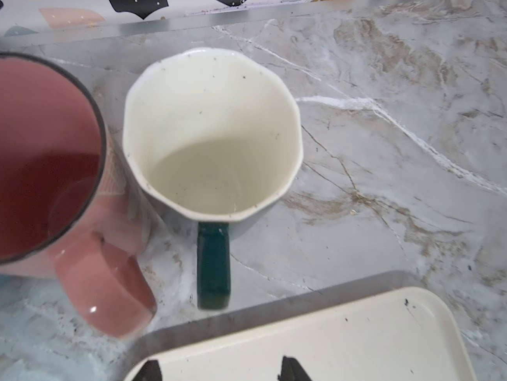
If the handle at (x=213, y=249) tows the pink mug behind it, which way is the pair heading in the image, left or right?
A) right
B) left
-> A
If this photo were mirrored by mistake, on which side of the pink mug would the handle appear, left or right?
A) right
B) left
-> B
